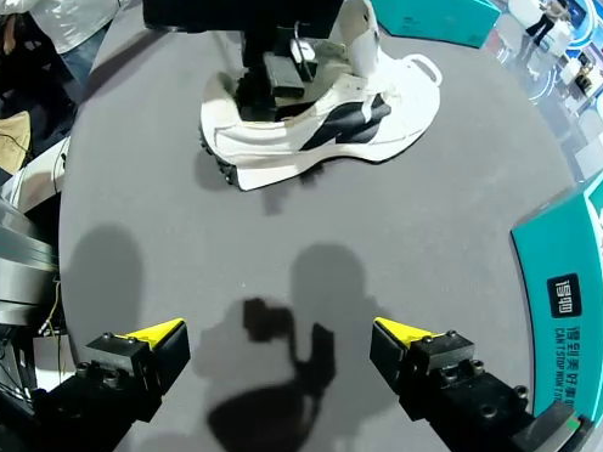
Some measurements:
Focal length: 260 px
Query: Which one's nearer, pixel [327, 369] or pixel [314, 58]?
Result: pixel [314, 58]
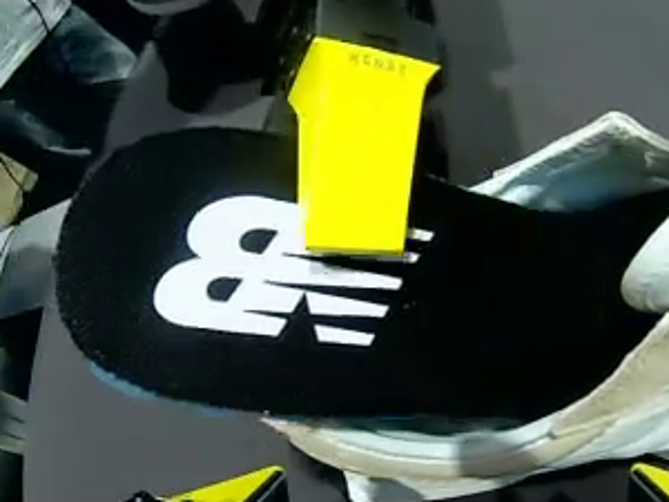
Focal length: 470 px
Query: Which one's nearer, pixel [204, 440] or pixel [297, 320]?
Result: pixel [297, 320]
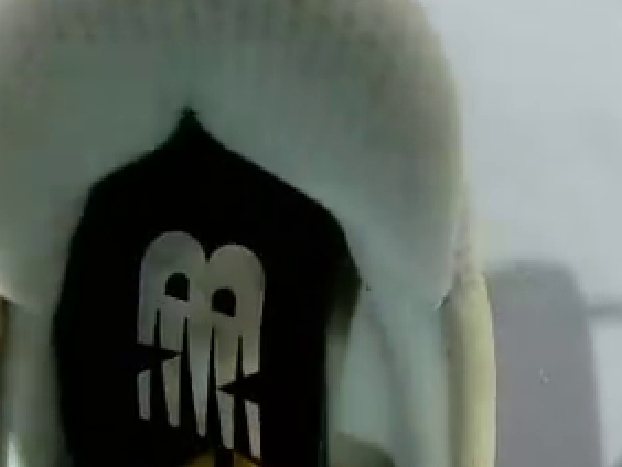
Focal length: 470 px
Query: Which one's nearer, pixel [594, 9] or pixel [479, 115]?
Result: pixel [479, 115]
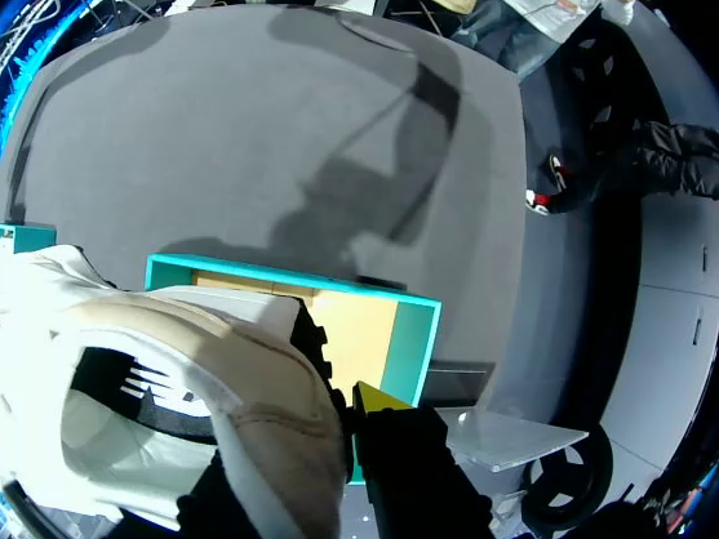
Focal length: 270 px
Query: Which one's nearer, pixel [452, 155] or pixel [200, 244]?
Result: pixel [200, 244]
